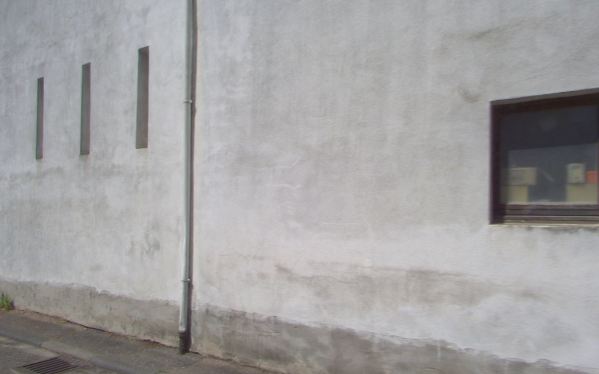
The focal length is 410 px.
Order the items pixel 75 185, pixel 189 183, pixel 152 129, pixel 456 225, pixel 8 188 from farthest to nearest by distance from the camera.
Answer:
1. pixel 8 188
2. pixel 75 185
3. pixel 152 129
4. pixel 189 183
5. pixel 456 225

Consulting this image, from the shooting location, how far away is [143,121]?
541cm

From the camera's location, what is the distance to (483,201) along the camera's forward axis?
3.10 metres

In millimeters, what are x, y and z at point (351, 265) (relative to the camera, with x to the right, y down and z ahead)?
(462, 674, 3642)

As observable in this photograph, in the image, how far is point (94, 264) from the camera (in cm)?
563

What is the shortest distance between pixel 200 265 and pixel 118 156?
2002 mm

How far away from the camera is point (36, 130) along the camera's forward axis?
21.8ft

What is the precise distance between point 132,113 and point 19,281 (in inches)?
143

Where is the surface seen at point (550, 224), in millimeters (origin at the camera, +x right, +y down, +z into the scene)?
(1826, 262, 2986)

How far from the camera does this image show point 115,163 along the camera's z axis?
217 inches

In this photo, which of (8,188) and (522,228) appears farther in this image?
(8,188)

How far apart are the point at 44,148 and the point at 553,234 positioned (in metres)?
7.01

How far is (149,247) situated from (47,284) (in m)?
2.39

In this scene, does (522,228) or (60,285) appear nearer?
(522,228)

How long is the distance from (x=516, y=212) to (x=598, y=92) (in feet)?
3.10

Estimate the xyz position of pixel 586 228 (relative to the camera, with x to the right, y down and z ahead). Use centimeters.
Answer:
(194, 27, 277)

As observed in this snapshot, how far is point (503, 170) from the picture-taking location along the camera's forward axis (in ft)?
10.5

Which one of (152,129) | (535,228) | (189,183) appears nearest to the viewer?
(535,228)

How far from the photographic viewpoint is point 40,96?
21.9ft

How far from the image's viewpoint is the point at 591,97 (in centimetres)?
291

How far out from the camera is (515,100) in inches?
122

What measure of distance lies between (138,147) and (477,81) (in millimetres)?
4004

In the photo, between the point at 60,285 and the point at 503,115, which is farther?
the point at 60,285
